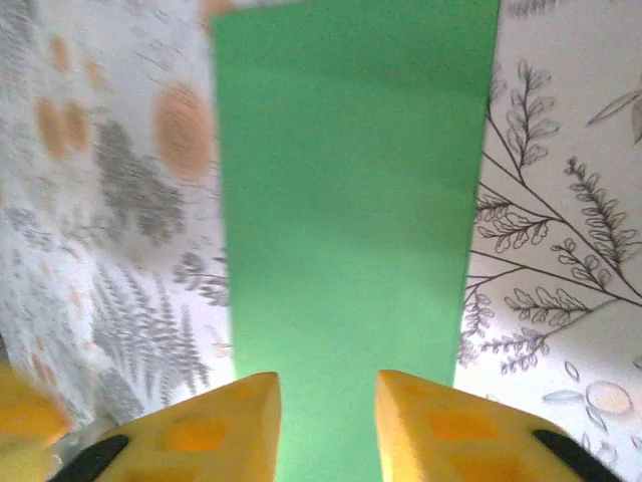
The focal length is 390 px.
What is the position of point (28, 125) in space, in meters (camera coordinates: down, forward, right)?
(-0.082, 0.275, -0.210)

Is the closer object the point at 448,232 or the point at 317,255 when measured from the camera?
the point at 448,232

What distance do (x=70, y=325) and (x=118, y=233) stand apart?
163 millimetres

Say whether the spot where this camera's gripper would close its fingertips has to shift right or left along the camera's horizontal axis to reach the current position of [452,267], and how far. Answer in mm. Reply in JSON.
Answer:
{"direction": "right", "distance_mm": 35}

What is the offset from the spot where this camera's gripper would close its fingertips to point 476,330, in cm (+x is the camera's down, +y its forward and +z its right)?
(-1.0, 1.6, 4.2)

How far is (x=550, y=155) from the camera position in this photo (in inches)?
3.45

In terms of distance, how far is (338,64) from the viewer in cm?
11.4

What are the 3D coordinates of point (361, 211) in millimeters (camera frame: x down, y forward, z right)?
(-9, 123, 12)

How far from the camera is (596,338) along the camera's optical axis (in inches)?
3.61

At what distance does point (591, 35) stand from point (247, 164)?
109 mm

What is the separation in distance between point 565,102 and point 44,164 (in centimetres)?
31.7

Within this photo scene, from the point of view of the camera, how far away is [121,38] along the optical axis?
177mm

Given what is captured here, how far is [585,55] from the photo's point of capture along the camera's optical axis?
0.079 meters

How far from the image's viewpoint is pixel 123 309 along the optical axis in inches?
10.10

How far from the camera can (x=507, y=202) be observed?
0.096m

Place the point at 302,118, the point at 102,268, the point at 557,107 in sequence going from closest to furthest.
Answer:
the point at 557,107, the point at 302,118, the point at 102,268

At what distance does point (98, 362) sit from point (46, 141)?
174 millimetres

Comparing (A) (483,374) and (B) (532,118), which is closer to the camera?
(B) (532,118)

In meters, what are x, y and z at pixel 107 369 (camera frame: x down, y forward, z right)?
(0.101, 0.306, -0.170)

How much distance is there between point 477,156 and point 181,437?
3.52 inches

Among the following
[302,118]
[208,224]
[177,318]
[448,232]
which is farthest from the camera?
[177,318]

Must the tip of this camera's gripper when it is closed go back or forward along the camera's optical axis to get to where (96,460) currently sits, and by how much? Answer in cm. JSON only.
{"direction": "back", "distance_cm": 3.6}

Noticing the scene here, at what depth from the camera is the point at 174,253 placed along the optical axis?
7.82 inches

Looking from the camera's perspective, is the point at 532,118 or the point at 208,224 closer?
the point at 532,118

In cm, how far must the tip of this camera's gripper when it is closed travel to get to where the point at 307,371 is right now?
6.8

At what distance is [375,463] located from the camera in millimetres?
149

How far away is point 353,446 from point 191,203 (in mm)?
124
